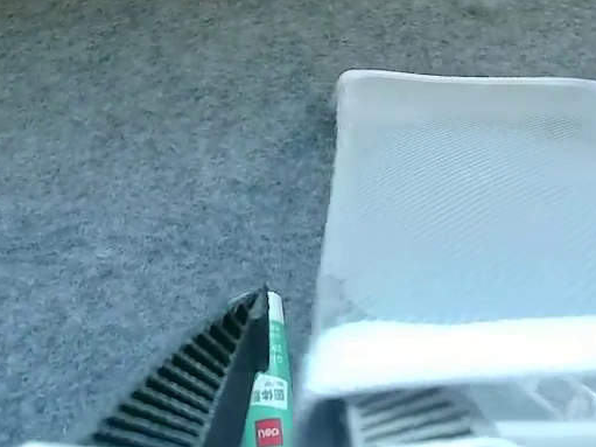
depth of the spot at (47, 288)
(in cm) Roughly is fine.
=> 23 cm.
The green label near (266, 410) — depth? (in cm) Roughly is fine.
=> 18 cm.
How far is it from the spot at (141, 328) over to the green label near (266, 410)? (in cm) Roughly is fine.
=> 7 cm.
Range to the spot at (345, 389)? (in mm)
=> 89 mm.
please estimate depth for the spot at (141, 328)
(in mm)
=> 214 mm.
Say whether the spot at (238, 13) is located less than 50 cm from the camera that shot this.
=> Yes.
